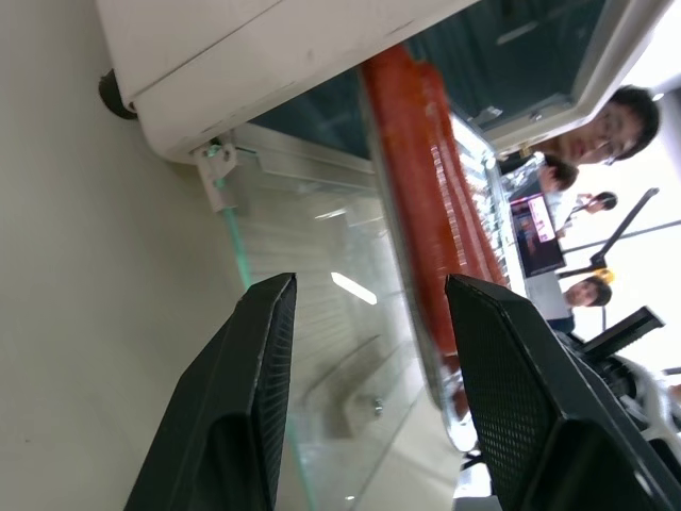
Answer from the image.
Tell me by how much point (625, 52) is farther from the camera than point (548, 355). In cm, please. Digits only.

17.1

Is point (294, 277) further away from the camera than point (256, 377)?

yes

How far from the camera would you say point (172, 425) is, in cm? Digits only.

6.0

I'm checking: point (400, 105) further than 31 cm from the camera?

no

What depth would a depth sensor at the camera report for point (519, 392), in cm? Digits only.

6.5

